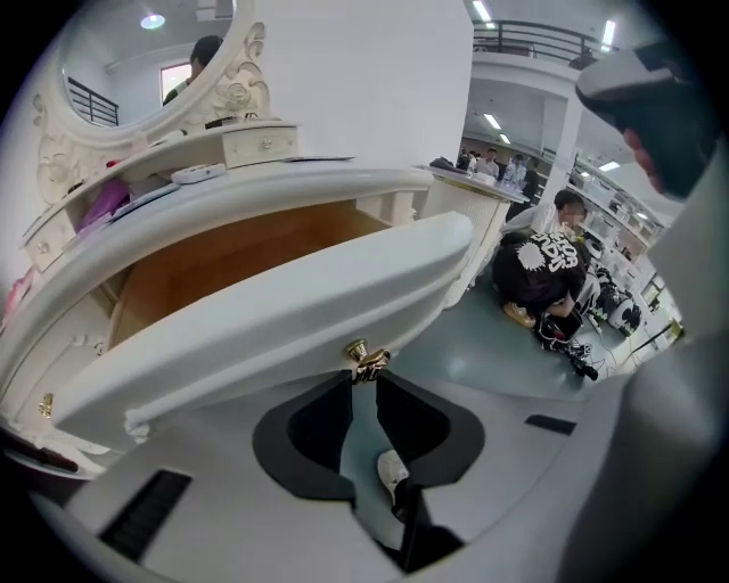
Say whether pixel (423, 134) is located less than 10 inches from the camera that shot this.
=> No
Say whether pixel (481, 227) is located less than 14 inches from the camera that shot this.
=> No
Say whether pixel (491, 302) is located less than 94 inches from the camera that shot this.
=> Yes
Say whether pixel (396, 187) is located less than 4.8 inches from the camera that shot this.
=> No
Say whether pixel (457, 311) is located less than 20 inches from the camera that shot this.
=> No
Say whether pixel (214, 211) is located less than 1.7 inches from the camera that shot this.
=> No
